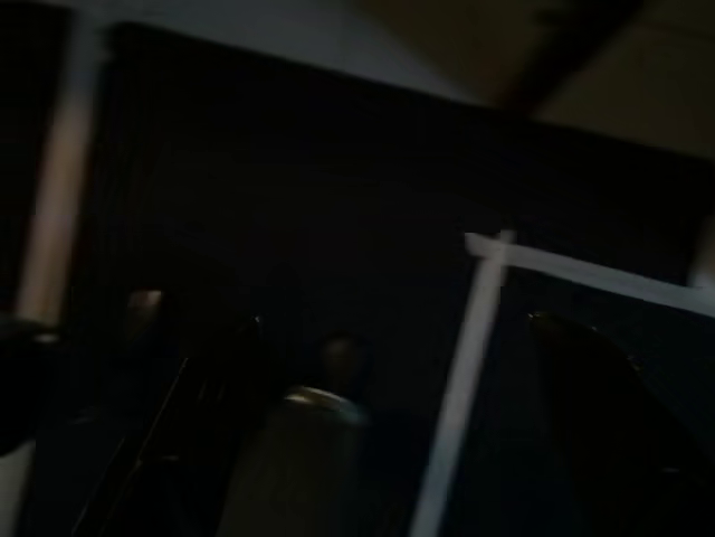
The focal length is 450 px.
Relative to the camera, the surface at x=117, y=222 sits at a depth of 68.5 centimeters.
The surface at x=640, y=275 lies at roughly 64.7 centimeters from the camera.
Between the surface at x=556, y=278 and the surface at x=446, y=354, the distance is 19.2 centimeters.
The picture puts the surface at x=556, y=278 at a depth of 64.7 centimeters.
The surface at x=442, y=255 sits 65.5 centimeters from the camera.
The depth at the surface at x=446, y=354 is 63.9 centimeters.
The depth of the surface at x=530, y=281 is 64.7 centimeters.
